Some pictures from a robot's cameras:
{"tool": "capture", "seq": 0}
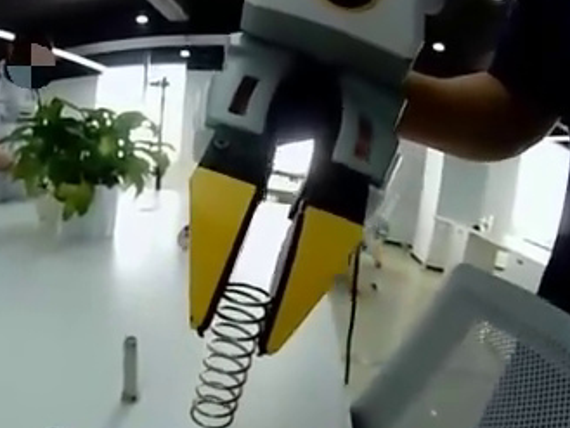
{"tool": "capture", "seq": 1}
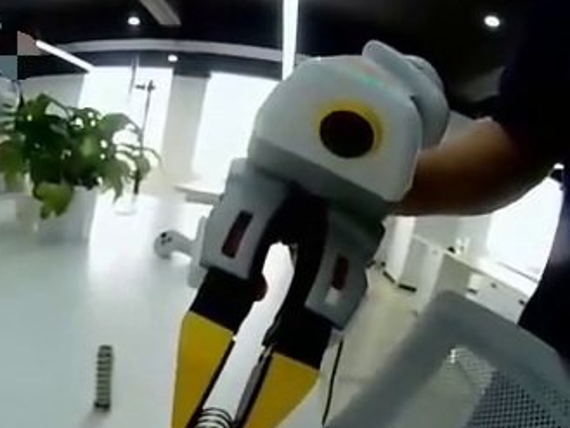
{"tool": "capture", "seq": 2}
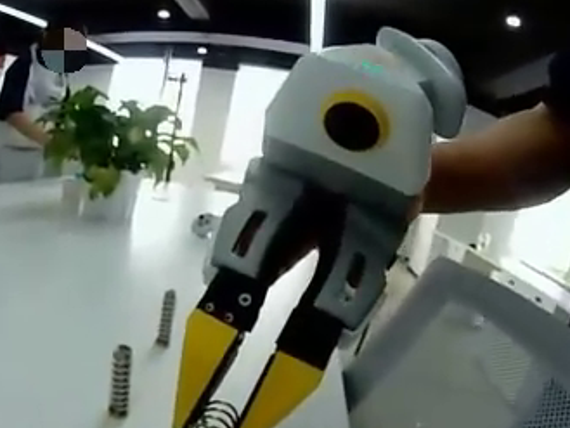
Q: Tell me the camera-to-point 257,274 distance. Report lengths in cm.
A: 15.2 cm.
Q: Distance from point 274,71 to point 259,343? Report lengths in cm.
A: 544.5 cm.
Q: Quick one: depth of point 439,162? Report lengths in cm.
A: 29.2 cm.
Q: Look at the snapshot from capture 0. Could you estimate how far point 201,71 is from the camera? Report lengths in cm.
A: 521.0 cm.
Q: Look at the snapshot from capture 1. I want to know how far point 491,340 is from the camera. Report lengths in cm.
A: 24.2 cm.
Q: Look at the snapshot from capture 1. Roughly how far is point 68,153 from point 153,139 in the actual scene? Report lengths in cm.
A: 468.4 cm.
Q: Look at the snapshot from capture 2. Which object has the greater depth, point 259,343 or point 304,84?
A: Point 259,343.
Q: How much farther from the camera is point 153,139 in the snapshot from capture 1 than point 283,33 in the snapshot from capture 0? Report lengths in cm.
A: 487.3 cm.
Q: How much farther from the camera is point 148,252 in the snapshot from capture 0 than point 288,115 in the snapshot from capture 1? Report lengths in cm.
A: 56.1 cm.
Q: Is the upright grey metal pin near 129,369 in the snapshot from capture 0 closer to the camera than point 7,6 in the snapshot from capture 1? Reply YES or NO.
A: YES.
